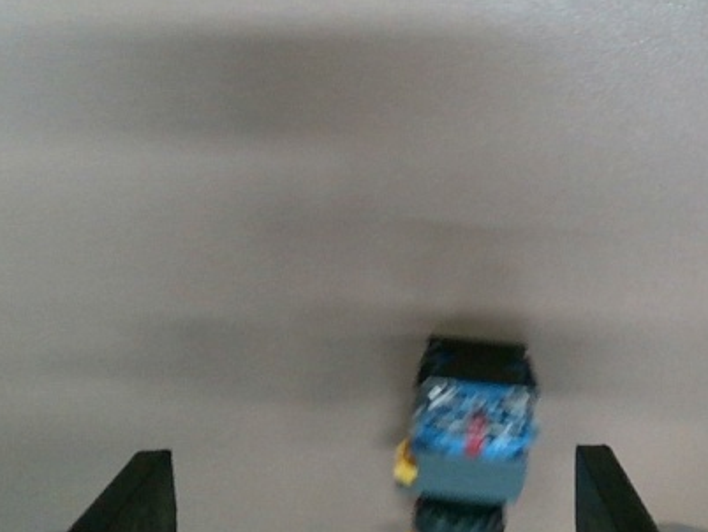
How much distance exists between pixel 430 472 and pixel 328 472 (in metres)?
0.05

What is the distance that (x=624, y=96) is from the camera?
0.18 m

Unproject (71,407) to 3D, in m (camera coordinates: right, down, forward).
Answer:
(-0.094, 0.047, 0.243)

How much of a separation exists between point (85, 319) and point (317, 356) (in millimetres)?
76

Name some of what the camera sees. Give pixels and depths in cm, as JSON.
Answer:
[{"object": "button", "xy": [465, 465], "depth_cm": 19.3}]

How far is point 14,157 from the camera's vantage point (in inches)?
8.43

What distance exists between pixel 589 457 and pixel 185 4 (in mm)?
157

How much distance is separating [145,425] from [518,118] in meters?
0.16

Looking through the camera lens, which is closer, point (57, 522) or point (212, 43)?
point (212, 43)

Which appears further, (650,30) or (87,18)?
(87,18)

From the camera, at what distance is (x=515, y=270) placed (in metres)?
0.20

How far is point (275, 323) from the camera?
22.2 centimetres

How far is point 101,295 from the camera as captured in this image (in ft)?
0.74

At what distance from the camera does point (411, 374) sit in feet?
0.73

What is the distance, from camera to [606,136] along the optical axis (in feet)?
0.61

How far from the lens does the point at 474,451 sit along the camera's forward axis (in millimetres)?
190

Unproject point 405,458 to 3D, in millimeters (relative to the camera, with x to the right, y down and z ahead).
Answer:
(16, 58, 210)

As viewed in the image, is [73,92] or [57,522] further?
[57,522]
